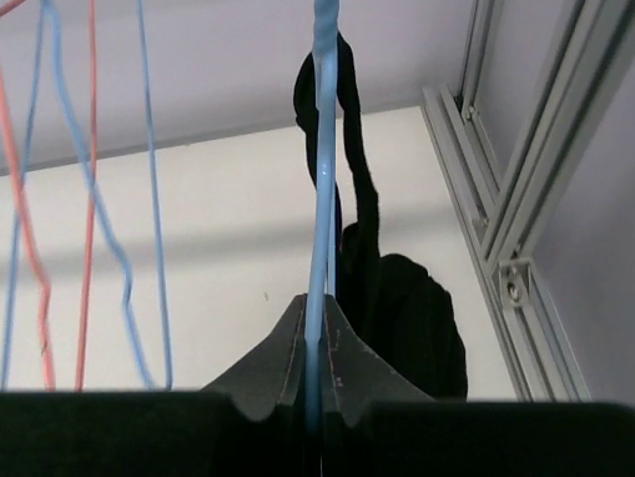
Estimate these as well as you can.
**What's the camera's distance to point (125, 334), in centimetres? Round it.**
61 cm

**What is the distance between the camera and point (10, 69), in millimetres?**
668 mm

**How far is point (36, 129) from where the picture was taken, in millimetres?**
756 mm

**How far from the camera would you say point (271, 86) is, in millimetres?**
740 mm

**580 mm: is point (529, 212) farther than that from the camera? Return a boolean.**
false

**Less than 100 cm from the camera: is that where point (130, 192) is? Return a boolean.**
true

